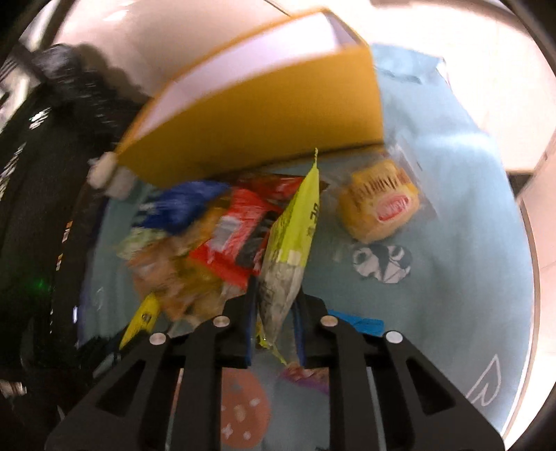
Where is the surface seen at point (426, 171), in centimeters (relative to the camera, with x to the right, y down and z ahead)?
(14.5, -5.3, 16.4)

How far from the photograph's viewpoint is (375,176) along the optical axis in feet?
0.49

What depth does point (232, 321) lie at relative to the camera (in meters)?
0.08

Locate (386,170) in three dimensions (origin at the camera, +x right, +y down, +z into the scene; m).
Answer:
(0.087, -0.044, 0.147)

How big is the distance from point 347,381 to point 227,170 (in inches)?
9.54

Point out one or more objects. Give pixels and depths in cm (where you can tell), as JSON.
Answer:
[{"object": "yellow wrapped cake", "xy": [382, 204], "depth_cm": 14.2}, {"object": "dark bag", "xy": [34, 208]}, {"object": "box", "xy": [264, 121], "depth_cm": 17.3}]

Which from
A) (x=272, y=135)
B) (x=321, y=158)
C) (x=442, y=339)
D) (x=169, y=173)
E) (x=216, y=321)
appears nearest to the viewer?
(x=216, y=321)

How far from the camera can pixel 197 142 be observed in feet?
0.66

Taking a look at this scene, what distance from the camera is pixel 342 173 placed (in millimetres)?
203

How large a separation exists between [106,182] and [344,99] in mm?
425

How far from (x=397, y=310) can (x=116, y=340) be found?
0.29 m

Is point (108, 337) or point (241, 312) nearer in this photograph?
point (241, 312)

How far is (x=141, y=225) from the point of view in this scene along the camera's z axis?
0.767 feet

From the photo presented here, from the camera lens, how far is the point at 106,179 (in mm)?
313

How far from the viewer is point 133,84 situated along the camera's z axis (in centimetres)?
36.6

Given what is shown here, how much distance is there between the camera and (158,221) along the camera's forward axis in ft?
0.72

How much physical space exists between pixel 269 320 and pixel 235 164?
0.19 m

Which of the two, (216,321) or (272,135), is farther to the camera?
(272,135)
